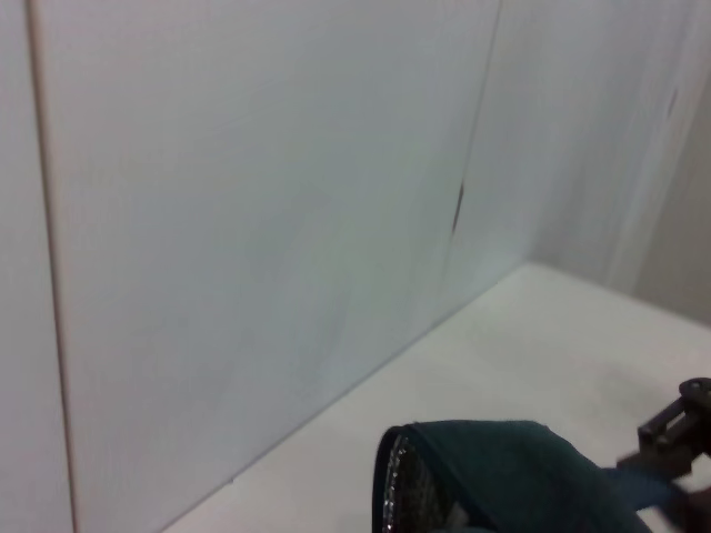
1. Estimate the real-world distance between pixel 636,239 and pixel 418,139.
(A) 107 inches
(B) 40 inches
(C) 65 inches
(B)
2. please estimate depth for pixel 636,239
(A) 34 inches
(B) 22 inches
(C) 14 inches
(D) 53 inches
(D)
3. What is the true 3D distance from pixel 81,113 to pixel 58,482?
(A) 14 inches
(B) 30 inches
(C) 7 inches
(C)
